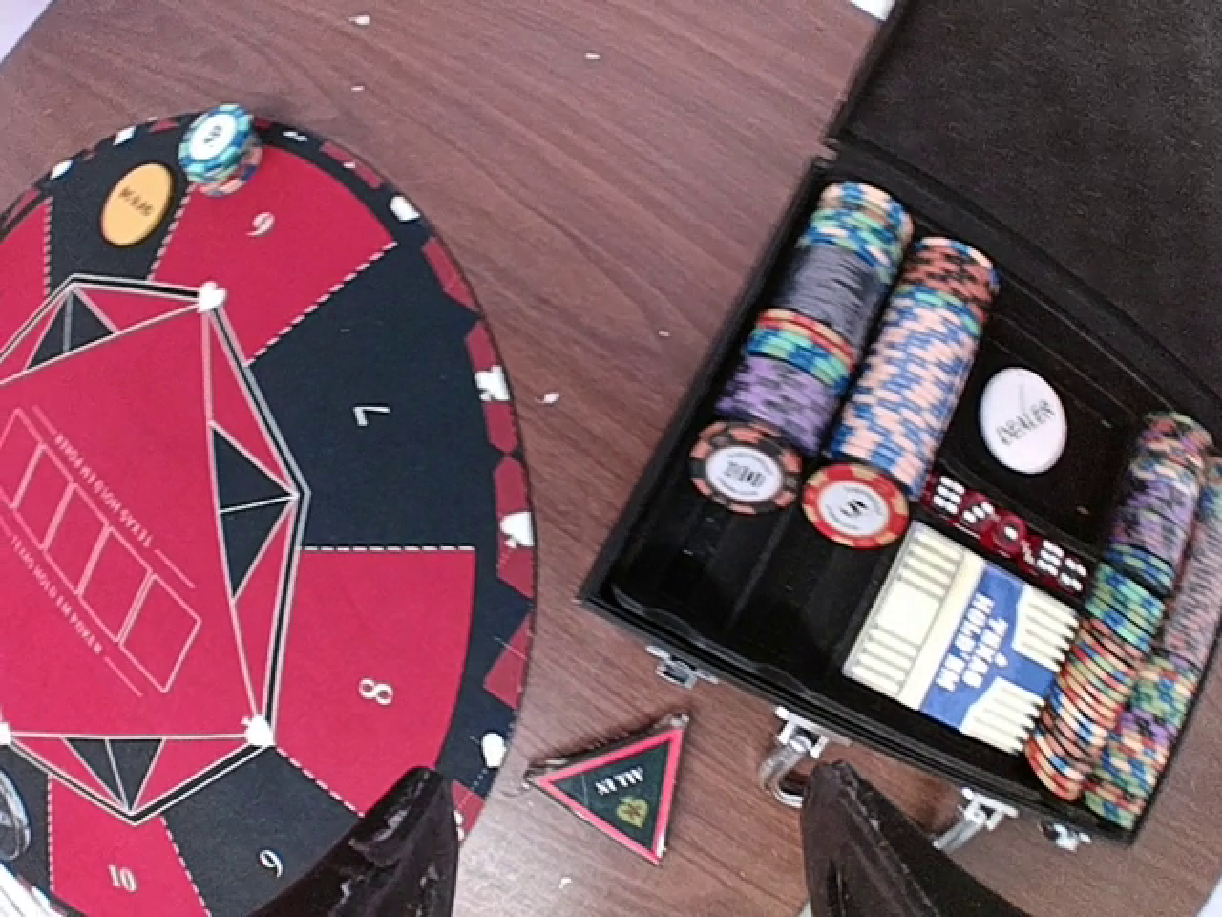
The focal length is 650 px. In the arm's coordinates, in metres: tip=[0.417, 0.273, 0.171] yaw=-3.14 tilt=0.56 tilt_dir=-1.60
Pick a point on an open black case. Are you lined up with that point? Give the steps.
Open black case: pixel (764, 631)
Spot straight below the gripper: (621, 654)
Gap right in the picture ≈ 0.056 m
Gap up in the picture ≈ 0.008 m
Picture right, in the arm's axes = (cos(yaw), sin(yaw)) = (cos(-3.14), sin(-3.14)) = (-1.000, -0.002)
Picture up, in the arm's axes = (-sin(yaw), cos(yaw)) = (0.002, -1.000)
Move = gap right × picture right + gap up × picture up = 0.056 × (-1.000, -0.002) + 0.008 × (0.002, -1.000) = (-0.056, -0.008) m
New position = tip + move = (0.417, 0.273) + (-0.056, -0.008) = (0.361, 0.265) m
Length of the move = √((-0.056)² + (-0.008)²) = 0.057 m
Lined up (within 0.02 m)? 0.057 ≥ 0.02, so no
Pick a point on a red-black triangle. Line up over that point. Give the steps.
Red-black triangle: pixel (621, 784)
Spot straight below the gripper: (621, 654)
Gap right in the picture ≈ -0.001 m
Gap up in the picture ≈ -0.052 m
Picture right, in the arm's axes = (cos(yaw), sin(yaw)) = (cos(-3.14), sin(-3.14)) = (-1.000, -0.002)
Picture up, in the arm's axes = (-sin(yaw), cos(yaw)) = (0.002, -1.000)
Move = gap right × picture right + gap up × picture up = -0.001 × (-1.000, -0.002) + (-0.052) × (0.002, -1.000) = (0.001, 0.052) m
New position = tip + move = (0.417, 0.273) + (0.001, 0.052) = (0.418, 0.325) m
Length of the move = √(0.001² + 0.052²) = 0.052 m
Lined up to begin with (within 0.02 m)? 0.052 ≥ 0.02, so no
